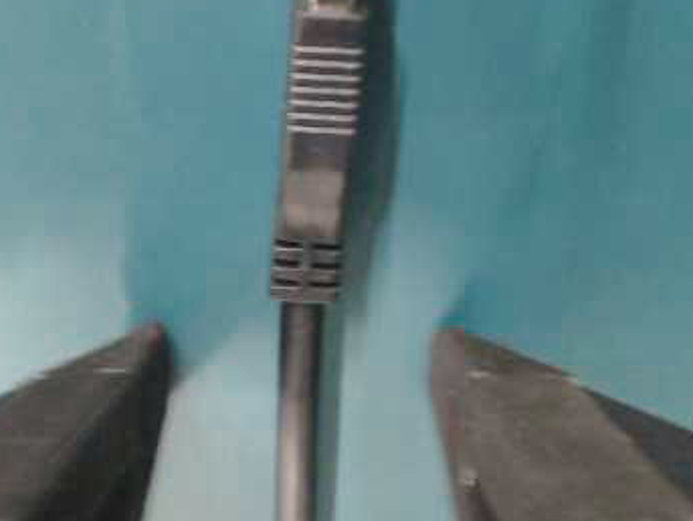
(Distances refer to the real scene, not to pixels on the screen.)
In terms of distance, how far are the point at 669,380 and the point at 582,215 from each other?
0.084 feet

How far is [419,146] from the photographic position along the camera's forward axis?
0.493 ft

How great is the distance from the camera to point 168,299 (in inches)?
6.25

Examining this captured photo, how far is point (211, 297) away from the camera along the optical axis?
0.521 feet

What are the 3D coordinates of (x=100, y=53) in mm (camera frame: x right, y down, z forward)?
(-27, -23, 145)

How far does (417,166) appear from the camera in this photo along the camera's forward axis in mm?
152

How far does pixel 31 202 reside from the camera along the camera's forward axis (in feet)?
0.50

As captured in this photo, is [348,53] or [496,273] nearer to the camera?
[348,53]

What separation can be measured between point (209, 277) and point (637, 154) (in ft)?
0.17

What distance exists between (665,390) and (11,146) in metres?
0.09

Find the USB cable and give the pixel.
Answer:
(300,485)

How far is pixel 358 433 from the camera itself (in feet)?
0.55

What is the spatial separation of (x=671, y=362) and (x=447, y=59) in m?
0.05

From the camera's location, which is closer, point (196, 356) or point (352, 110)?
point (352, 110)

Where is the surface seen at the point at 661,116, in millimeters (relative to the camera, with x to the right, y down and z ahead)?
(35, -16, 150)

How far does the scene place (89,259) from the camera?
156mm

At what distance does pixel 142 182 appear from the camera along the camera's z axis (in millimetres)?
152
